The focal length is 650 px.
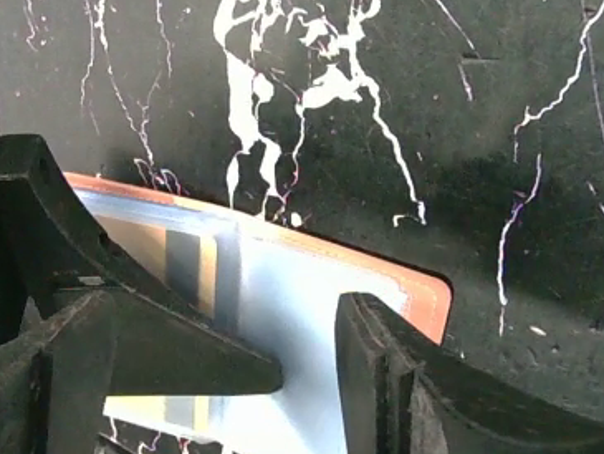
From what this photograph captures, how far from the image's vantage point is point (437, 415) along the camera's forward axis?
0.252ft

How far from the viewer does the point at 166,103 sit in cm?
22.4

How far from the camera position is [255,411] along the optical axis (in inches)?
9.42

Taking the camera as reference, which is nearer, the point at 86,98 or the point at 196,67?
the point at 196,67

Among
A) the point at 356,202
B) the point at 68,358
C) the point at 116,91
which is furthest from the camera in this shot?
the point at 116,91

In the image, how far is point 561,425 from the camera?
0.232 ft

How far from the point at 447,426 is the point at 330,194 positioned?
0.14 m

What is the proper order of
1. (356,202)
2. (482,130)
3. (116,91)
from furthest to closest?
(116,91)
(356,202)
(482,130)

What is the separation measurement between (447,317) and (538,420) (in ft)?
0.41

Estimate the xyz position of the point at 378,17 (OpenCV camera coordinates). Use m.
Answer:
(0.020, -0.056, 0.177)

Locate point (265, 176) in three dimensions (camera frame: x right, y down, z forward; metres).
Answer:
(-0.012, -0.016, 0.213)

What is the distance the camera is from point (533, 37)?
0.526ft

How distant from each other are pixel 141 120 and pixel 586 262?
0.15 meters

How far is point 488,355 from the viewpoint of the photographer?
0.20 metres

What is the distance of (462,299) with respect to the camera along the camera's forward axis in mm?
193

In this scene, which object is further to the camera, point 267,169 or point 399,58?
point 267,169

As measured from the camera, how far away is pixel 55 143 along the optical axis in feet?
0.85

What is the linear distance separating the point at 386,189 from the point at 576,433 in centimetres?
13.1

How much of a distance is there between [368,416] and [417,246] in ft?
0.29

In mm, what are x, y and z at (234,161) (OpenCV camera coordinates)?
(-23, -22, 218)

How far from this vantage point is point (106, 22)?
225 millimetres

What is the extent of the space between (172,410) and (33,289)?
0.09 m
